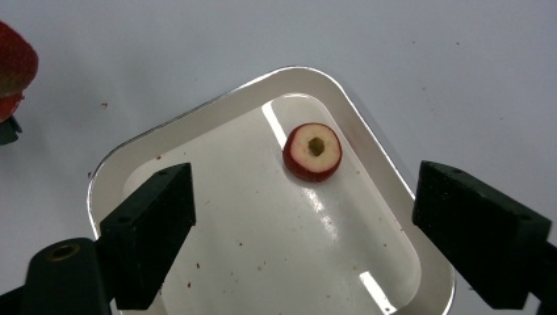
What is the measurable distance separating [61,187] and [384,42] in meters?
0.221

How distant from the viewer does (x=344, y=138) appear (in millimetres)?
167

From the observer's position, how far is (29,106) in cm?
18.5

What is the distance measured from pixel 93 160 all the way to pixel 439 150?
20.7cm

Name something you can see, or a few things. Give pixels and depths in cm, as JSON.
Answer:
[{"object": "tray", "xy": [164, 141], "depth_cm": 16.4}]

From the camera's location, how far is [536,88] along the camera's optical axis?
0.174m

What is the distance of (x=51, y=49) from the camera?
0.649ft

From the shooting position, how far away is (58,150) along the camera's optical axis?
176mm

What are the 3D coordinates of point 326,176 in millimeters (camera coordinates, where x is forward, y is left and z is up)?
(147, -25, -10)

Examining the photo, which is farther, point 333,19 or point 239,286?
point 333,19

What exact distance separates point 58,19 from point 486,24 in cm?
29.8

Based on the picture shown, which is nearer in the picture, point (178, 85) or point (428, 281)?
point (428, 281)

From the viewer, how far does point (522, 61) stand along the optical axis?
179 mm

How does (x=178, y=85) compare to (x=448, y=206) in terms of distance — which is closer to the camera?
(x=448, y=206)

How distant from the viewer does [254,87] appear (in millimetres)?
165

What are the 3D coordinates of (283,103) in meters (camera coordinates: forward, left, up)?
(0.176, -0.003, 0.033)

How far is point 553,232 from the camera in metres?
0.152

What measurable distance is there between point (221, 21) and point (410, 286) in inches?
7.88
